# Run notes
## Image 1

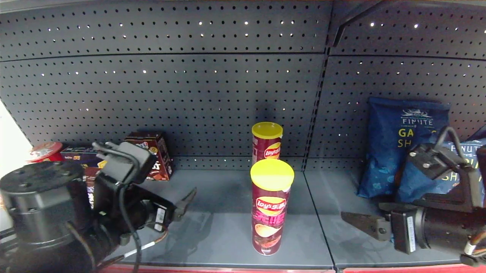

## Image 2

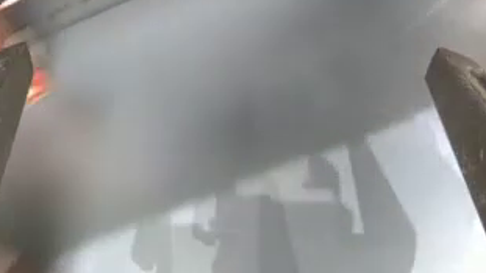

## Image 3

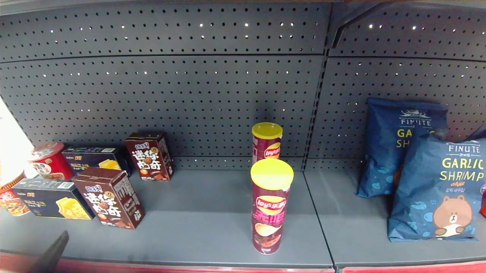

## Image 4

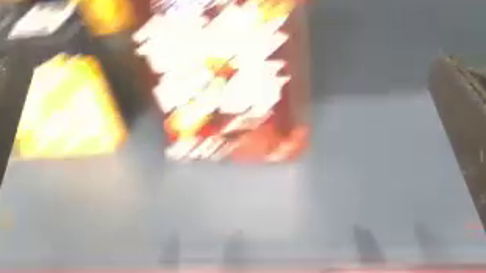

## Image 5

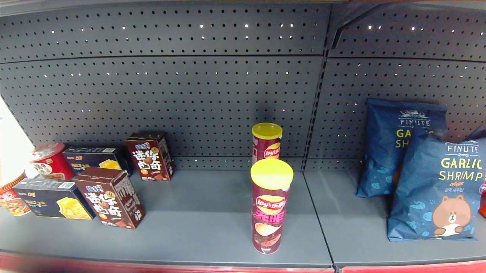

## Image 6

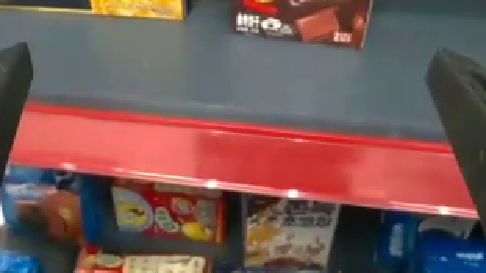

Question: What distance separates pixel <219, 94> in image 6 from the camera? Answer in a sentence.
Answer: It's about 11.9 inches away.

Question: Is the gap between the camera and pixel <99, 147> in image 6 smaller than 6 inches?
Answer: no

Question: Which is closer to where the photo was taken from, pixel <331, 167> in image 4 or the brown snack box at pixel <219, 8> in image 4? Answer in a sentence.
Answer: The brown snack box at pixel <219, 8> in image 4 sits closer.

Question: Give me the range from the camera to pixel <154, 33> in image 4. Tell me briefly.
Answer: Estimated at 10.2 inches.

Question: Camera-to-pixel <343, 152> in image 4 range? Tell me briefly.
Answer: Roughly 13.1 inches from the viewpoint.

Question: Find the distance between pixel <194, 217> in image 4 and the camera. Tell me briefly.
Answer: Around 12.2 inches.

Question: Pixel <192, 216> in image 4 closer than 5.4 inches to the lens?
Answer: no

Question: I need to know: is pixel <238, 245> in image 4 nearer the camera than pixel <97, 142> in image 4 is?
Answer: yes

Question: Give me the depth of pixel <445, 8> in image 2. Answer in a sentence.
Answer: That's 12.2 inches.

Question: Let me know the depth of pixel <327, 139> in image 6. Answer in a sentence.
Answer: That's 11.4 inches.

